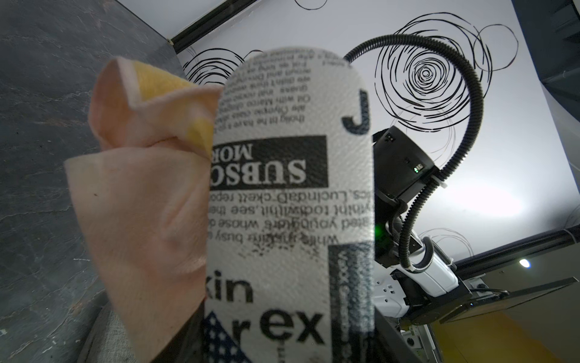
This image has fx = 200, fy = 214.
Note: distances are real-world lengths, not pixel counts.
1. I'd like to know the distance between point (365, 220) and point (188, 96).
9.5 centimeters
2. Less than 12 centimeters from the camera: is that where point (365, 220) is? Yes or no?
yes
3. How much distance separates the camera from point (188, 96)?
9.8 centimeters
